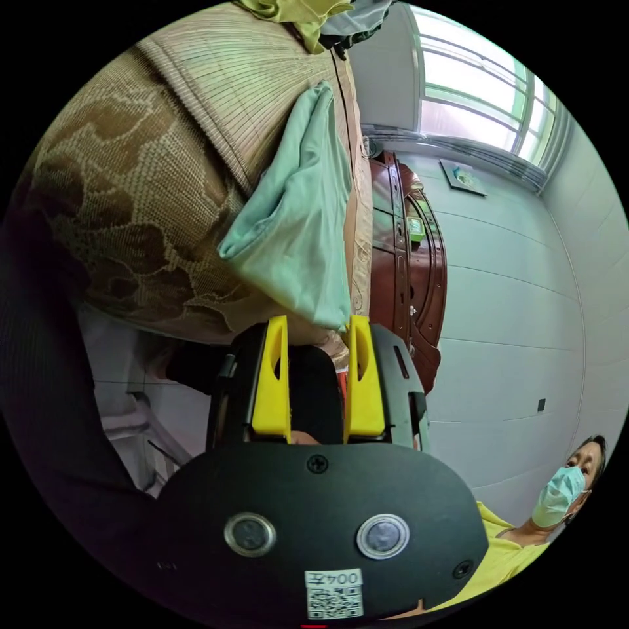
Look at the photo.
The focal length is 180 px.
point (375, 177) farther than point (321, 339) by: 5 ft
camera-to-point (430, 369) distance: 6 ft
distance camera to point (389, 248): 6 ft
